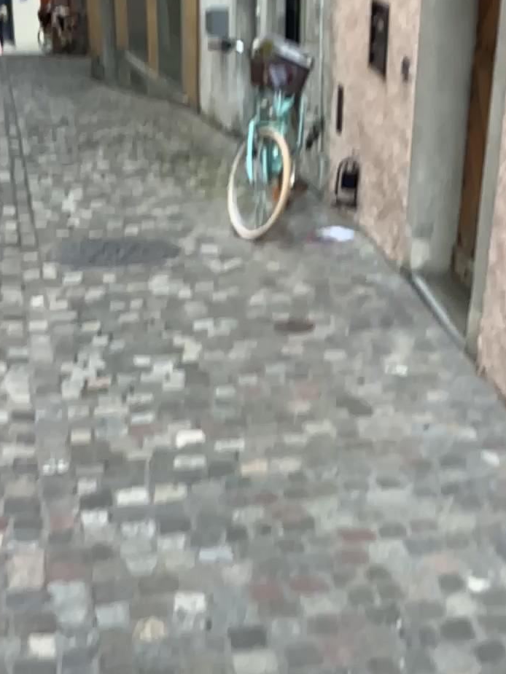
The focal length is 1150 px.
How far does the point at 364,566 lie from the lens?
3.06 metres

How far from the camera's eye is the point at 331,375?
178 inches

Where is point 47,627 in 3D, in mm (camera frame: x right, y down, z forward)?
(-493, 698, 2813)

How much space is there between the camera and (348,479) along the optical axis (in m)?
3.59

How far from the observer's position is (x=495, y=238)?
420 centimetres

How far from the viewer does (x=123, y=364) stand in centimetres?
462

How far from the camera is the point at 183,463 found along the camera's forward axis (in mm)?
3746

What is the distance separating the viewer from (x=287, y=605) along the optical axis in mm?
2884

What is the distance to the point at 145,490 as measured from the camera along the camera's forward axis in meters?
3.55

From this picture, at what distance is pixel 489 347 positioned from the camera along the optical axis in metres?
4.28
